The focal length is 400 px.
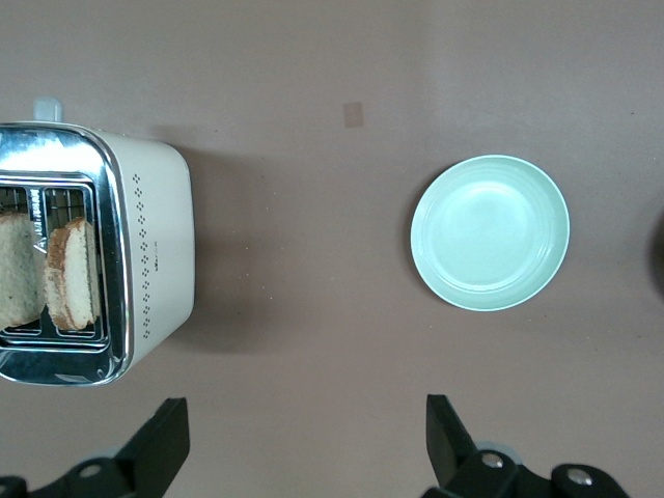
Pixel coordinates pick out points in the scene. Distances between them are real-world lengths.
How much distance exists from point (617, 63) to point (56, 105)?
0.704 meters

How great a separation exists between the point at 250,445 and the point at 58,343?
32.8 centimetres

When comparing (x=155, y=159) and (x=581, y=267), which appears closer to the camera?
(x=155, y=159)

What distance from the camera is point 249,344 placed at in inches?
22.37

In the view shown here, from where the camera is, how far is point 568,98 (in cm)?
49.3

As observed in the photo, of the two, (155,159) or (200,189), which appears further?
(200,189)

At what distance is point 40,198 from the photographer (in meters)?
0.355

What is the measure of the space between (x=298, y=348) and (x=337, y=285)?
10.7cm

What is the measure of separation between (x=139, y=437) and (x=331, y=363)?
46.4cm

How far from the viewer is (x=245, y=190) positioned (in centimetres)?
52.8

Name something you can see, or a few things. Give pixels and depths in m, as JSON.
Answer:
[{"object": "green plate", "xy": [490, 233], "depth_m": 0.521}, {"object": "toaster", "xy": [145, 249], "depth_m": 0.399}]

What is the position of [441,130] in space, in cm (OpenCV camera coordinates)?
(13.4, -15.6, 50.6)

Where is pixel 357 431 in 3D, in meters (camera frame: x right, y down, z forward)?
(0.032, 0.261, 0.588)

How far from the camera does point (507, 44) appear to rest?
484 mm

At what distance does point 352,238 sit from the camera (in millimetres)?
535

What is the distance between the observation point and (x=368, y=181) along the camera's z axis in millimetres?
520

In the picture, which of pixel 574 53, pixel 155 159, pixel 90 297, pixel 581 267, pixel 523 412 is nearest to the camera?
pixel 90 297

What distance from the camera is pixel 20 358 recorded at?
0.383 meters
